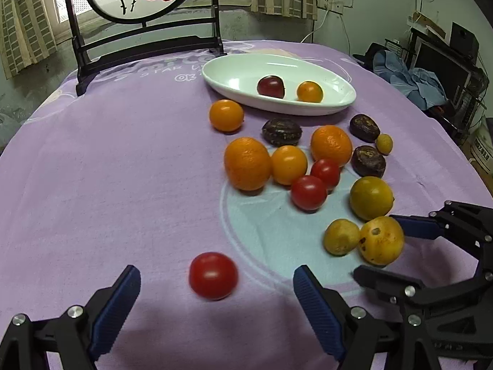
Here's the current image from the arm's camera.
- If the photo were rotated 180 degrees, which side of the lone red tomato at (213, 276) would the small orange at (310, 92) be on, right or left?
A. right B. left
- B.
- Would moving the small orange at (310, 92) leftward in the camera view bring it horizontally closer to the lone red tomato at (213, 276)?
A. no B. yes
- B.
